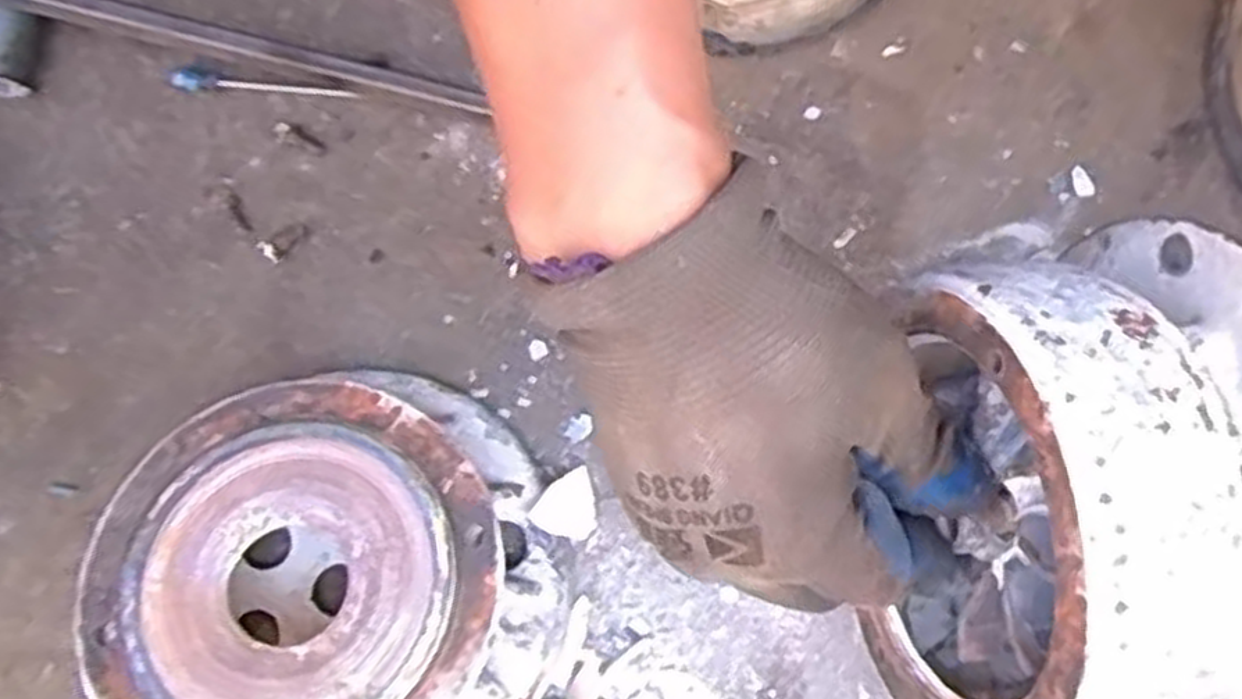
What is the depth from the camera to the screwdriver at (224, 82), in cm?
46.0
